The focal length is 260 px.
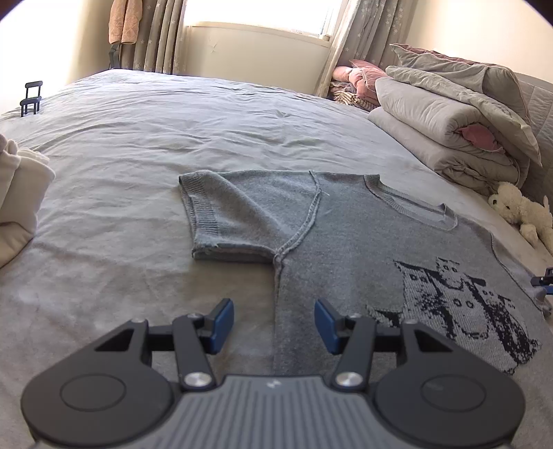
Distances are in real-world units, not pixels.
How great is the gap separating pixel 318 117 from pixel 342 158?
1.210 feet

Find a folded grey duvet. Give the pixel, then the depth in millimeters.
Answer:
(449,120), 545 millimeters

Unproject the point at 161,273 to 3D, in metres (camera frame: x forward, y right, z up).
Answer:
(0.177, -0.082, -0.022)

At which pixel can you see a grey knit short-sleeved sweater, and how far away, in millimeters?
(345, 241), 255 millimeters

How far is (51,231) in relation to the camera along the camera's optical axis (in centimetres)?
17.3

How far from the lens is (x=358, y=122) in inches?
34.84

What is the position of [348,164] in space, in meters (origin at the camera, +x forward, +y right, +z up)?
(0.466, 0.145, 0.151)

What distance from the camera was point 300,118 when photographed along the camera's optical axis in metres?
0.686

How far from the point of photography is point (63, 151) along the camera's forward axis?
28.6cm

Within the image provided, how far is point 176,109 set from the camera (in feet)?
1.767

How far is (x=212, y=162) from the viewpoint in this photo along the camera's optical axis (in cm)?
33.3

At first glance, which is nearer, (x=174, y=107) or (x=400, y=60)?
(x=174, y=107)

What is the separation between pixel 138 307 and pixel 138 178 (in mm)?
182

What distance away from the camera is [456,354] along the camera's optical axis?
0.191ft

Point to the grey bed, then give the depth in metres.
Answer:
(172,120), 0.462 metres

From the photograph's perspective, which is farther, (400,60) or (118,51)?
(118,51)

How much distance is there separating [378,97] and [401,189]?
0.771 m

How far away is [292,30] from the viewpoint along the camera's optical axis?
1.784 meters

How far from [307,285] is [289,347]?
5.8 centimetres
